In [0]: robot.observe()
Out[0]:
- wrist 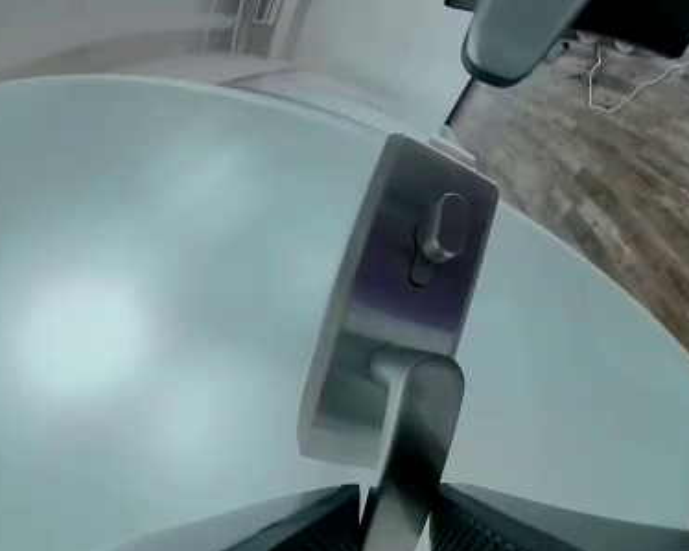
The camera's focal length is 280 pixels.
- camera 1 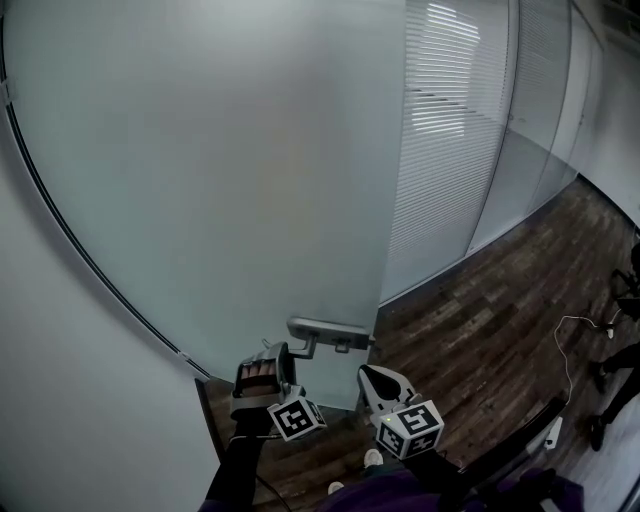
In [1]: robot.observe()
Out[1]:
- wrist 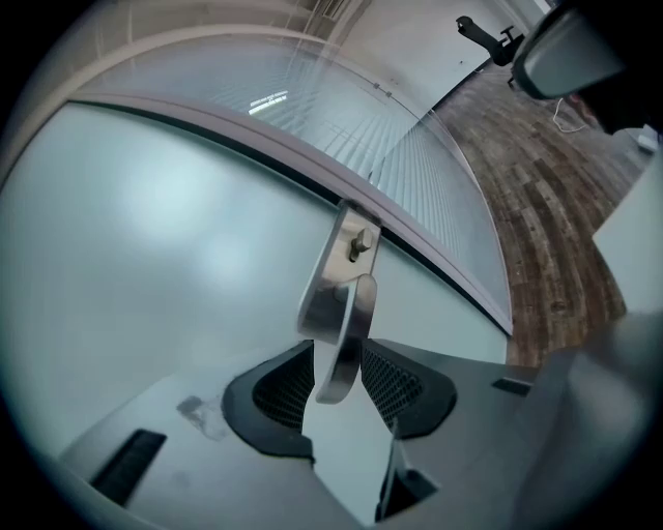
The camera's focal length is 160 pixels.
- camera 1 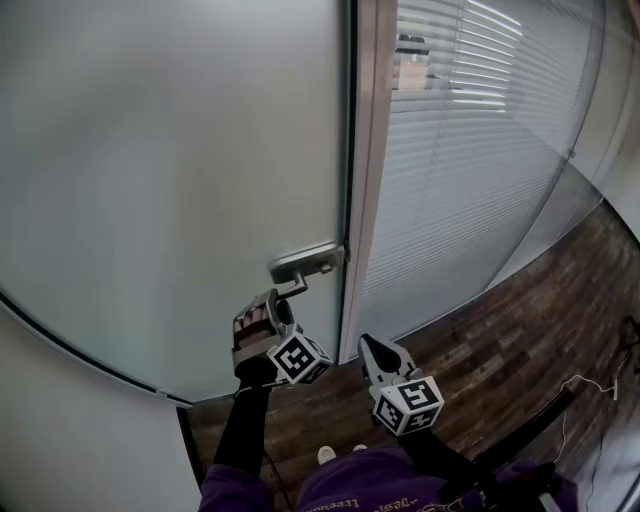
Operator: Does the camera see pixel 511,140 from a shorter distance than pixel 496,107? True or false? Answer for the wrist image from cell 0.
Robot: true
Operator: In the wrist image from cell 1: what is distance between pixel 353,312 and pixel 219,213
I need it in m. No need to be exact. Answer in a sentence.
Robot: It's about 0.2 m.
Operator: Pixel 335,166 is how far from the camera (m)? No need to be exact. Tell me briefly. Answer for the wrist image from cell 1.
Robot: Close to 0.2 m.
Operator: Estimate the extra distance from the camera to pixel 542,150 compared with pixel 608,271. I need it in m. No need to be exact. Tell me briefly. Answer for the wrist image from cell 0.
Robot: About 0.8 m.
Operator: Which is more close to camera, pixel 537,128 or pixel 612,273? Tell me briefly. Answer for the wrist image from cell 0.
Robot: Pixel 612,273, by the look of it.
